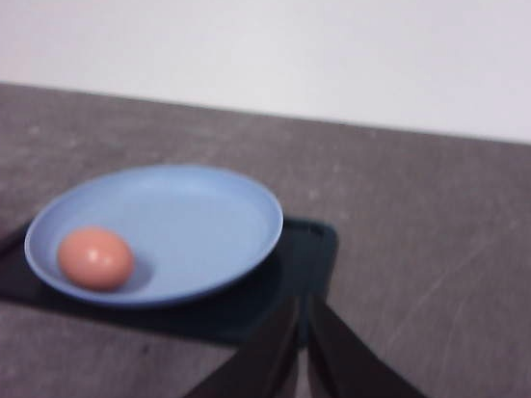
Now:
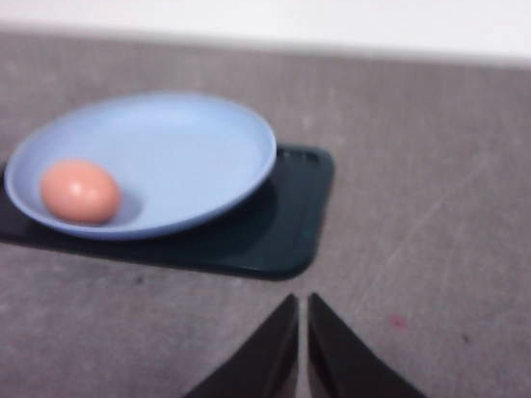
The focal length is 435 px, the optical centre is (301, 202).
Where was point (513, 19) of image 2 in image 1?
[507, 107]
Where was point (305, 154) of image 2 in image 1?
[310, 228]
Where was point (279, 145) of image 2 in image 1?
[286, 219]
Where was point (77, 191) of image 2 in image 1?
[94, 258]
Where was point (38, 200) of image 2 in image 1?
[54, 266]
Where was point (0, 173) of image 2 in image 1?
[19, 237]
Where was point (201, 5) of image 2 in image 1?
[218, 81]
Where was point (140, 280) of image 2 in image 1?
[146, 350]
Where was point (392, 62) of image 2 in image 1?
[394, 139]
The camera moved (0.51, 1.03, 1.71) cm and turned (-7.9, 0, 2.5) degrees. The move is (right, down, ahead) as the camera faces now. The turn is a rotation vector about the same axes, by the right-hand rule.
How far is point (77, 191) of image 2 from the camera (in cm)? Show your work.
Match in image 1: (94, 258)
Lens distortion: small
Without the rotation = (94, 258) rotated by (7.9, 0, -2.5) degrees = (97, 207)
Parallax in x = 97 - 77 = 20 px
Pixels from centre = 97 - 301 = -204 px
Depth = (focal length * move right - pixels from centre * move ahead) / parallax = (435 * 0.51 - (-204) * 1.71) / 20 = (221.85 - (-348.84)) / 20 = 570.69 / 20 = 28.5 cm
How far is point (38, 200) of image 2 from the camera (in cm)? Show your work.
Match in image 1: (54, 266)
Lens distortion: small
Without the rotation = (54, 266) rotated by (7.9, 0, -2.5) degrees = (59, 216)
Parallax in x = 59 - 38 = 21 px
Pixels from centre = 59 - 301 = -242 px
Depth = (focal length * move right - pixels from centre * move ahead) / parallax = (435 * 0.51 - (-242) * 1.71) / 21 = (221.85 - (-413.82)) / 21 = 635.67 / 21 = 30.3 cm
